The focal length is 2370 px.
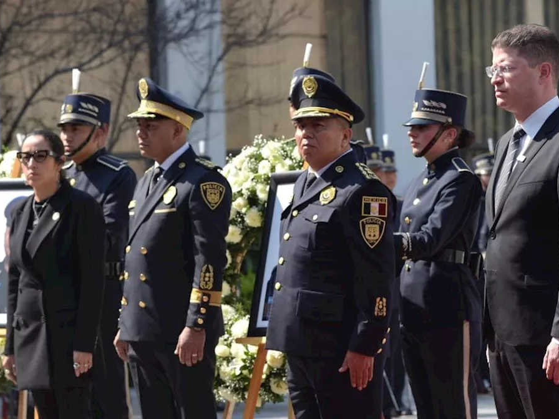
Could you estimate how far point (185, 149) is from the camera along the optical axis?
469 inches

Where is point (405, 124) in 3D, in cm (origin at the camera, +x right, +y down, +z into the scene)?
(69, -47, 1299)

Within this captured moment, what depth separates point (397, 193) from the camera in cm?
2934

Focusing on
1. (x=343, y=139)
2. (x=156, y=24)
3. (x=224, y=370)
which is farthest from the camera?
(x=156, y=24)

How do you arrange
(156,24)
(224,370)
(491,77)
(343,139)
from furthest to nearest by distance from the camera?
(156,24)
(224,370)
(343,139)
(491,77)

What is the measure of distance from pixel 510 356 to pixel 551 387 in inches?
11.6

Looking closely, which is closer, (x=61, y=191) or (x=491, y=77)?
(x=491, y=77)

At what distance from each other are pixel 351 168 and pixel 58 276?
74.8 inches

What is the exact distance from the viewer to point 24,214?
1176cm

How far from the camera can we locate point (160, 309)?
1142cm

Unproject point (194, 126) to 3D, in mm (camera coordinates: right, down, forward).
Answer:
(-1007, -984, 28192)

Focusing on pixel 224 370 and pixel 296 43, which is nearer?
pixel 224 370

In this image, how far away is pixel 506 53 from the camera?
864 centimetres

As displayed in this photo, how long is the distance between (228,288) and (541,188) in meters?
6.84

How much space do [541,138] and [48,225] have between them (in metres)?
3.49

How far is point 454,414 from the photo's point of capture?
12202 millimetres

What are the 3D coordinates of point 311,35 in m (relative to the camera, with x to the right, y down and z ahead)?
(0.40, -2.20, 29.90)

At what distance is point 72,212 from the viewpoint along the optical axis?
37.5ft

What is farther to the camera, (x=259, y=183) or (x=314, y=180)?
(x=259, y=183)

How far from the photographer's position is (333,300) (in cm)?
979

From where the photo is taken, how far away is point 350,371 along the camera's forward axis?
966 cm

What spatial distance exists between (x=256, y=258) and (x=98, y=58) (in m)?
3.58

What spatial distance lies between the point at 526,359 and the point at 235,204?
6.61m
